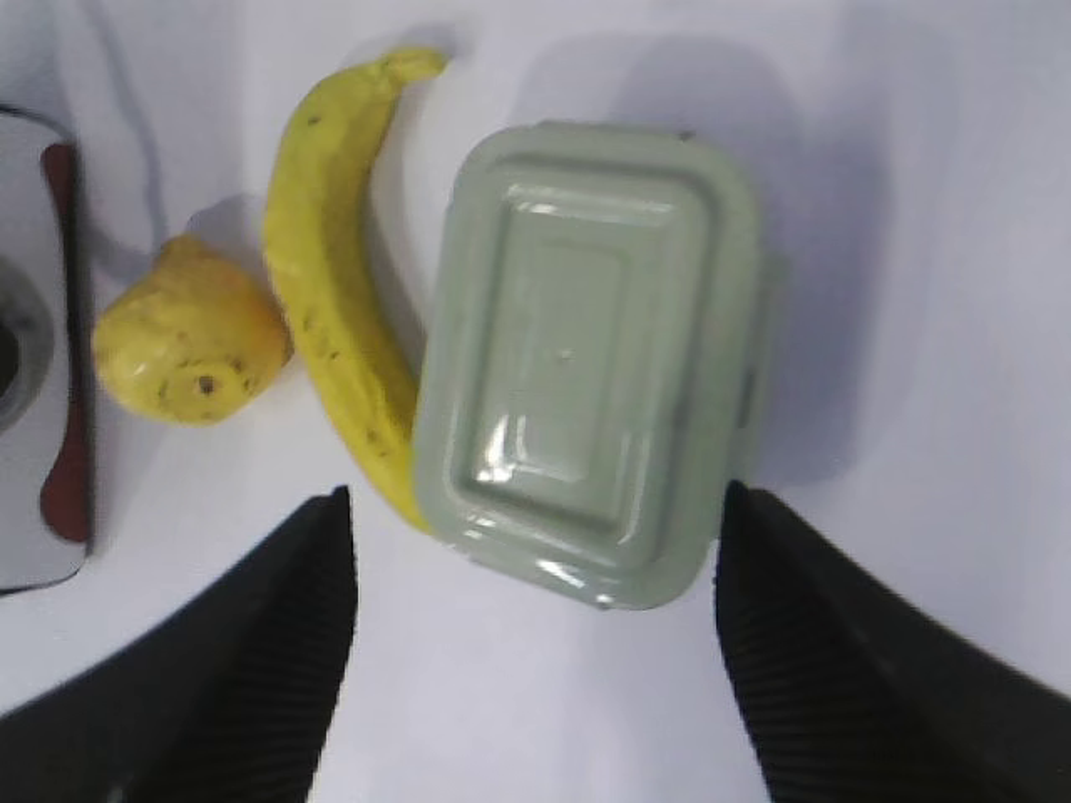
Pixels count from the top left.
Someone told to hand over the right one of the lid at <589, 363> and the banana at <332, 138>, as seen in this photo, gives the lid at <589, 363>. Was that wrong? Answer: No
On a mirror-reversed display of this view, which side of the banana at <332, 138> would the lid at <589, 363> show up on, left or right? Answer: Left
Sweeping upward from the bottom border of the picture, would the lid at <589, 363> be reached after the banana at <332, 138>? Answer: No
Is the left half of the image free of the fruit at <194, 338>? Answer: No
